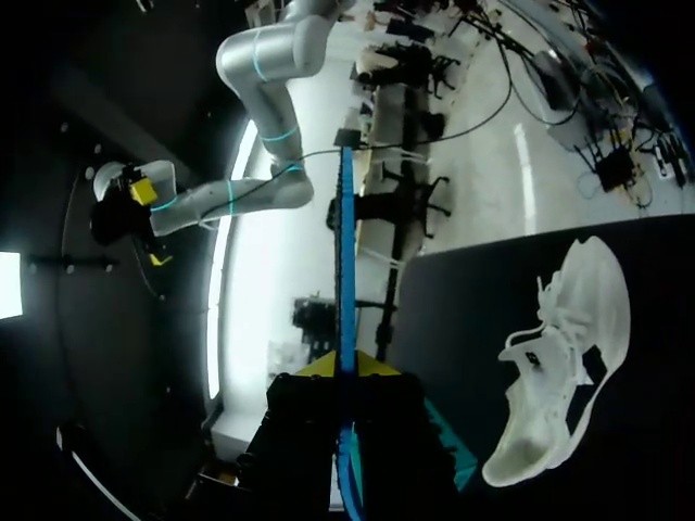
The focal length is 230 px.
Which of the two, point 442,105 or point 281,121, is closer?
point 281,121

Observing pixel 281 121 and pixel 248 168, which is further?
pixel 248 168

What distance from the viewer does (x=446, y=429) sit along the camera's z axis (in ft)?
1.189

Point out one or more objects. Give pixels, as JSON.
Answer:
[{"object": "shoe", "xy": [564, 346]}, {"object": "insole", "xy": [345, 250]}]

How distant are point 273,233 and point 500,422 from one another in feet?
10.528

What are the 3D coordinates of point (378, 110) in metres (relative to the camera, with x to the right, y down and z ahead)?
(0.481, -2.497, 3.030)

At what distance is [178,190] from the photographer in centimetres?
217.4

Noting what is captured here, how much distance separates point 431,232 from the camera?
2323 mm

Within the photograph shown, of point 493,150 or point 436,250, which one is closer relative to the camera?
point 493,150

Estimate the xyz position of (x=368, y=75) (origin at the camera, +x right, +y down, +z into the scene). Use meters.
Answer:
(0.265, -2.489, 2.213)

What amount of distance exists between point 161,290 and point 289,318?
1.922m

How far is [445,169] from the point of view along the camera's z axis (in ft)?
6.829

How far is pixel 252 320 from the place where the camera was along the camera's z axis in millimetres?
3052

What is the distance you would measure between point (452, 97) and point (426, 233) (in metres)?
1.683

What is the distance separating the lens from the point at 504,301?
32.6cm

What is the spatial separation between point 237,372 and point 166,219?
345.0 centimetres

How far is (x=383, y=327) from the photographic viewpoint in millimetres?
3108

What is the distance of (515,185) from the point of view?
109.5 centimetres
